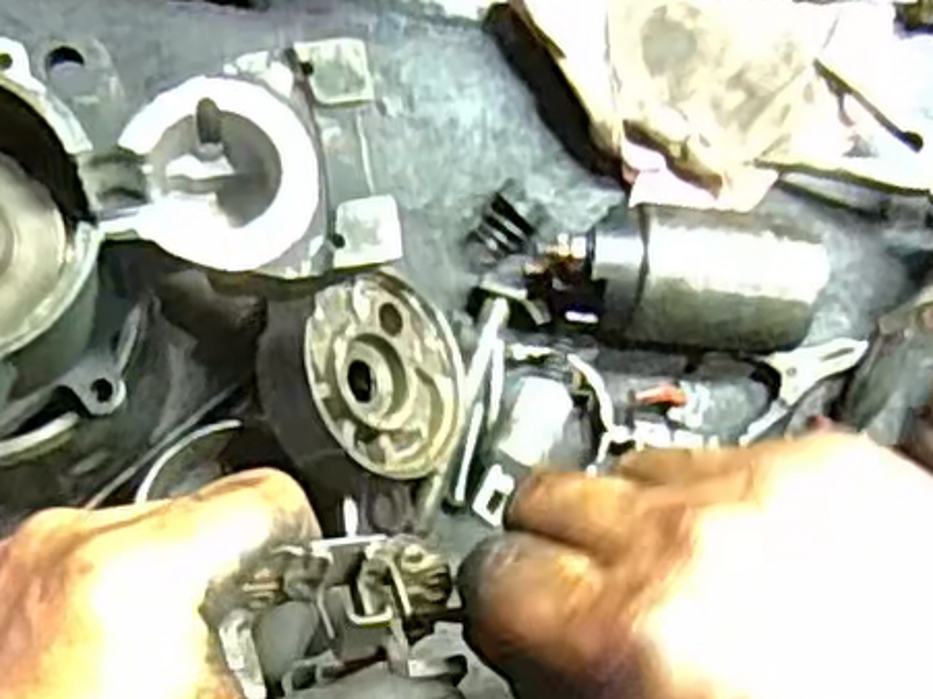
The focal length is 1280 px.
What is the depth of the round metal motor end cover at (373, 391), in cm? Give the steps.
Edges: (381, 270), (381, 484)
Real size ≈ 8.2 cm
Size in the image = 484 - 270 = 214 px
Depth = focal length · real size / size in the image = 1280 · 8.2 / 214 = 49.0 cm
